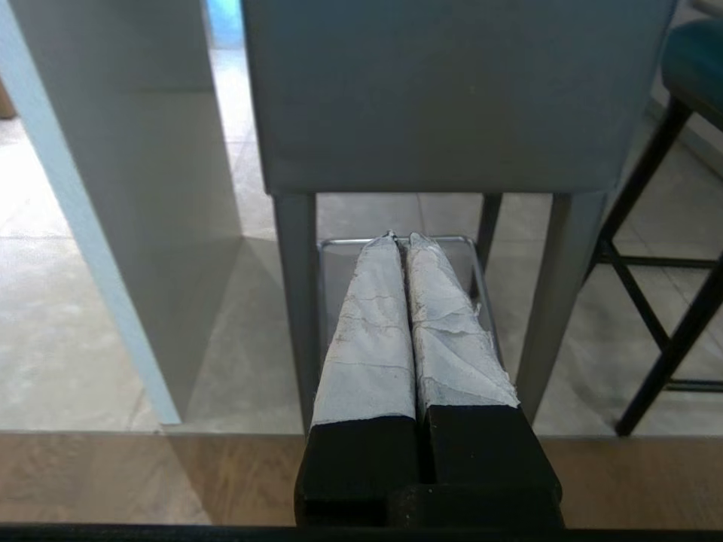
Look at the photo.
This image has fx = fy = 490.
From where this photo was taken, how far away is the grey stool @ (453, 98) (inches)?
approximately 18.4 in

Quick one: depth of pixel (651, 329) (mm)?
approximately 865 mm

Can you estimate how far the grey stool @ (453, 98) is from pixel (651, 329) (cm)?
approximately 64.0 cm

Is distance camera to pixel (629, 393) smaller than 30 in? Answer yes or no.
no

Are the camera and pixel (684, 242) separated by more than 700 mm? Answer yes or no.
yes

